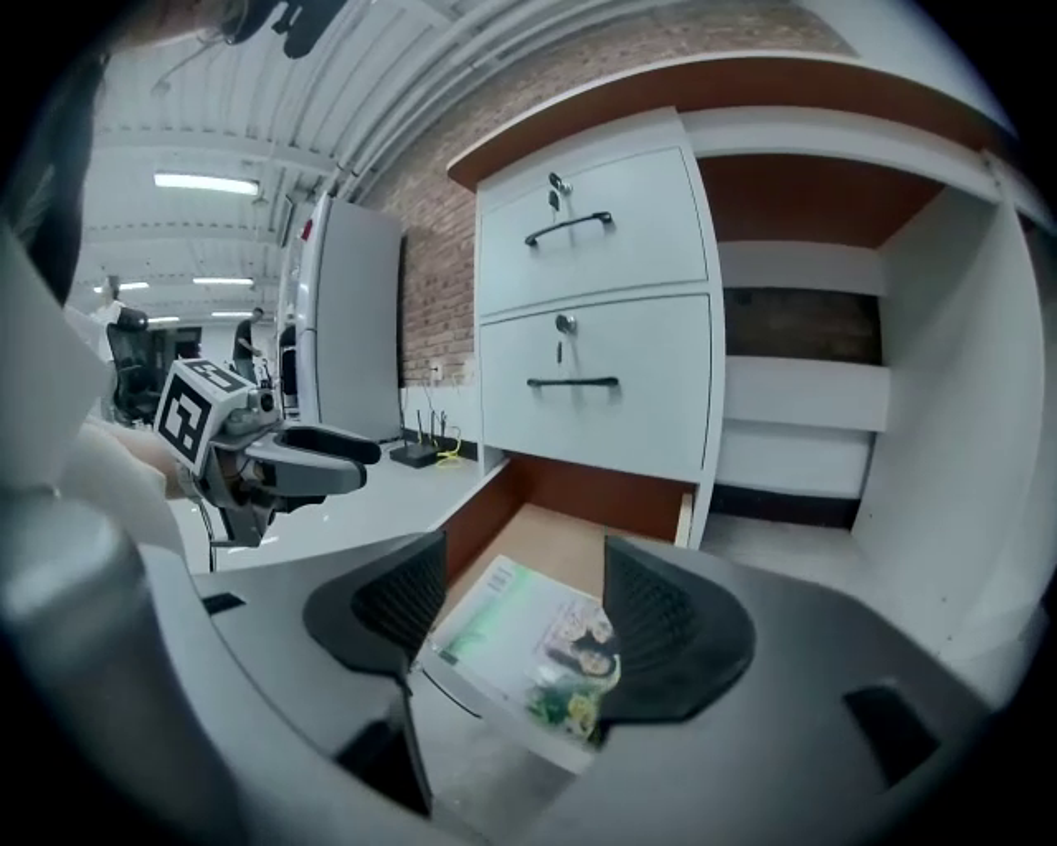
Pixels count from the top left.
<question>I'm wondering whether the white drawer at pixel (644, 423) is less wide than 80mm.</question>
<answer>No.</answer>
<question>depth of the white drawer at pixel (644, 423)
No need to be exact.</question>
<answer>246mm.</answer>
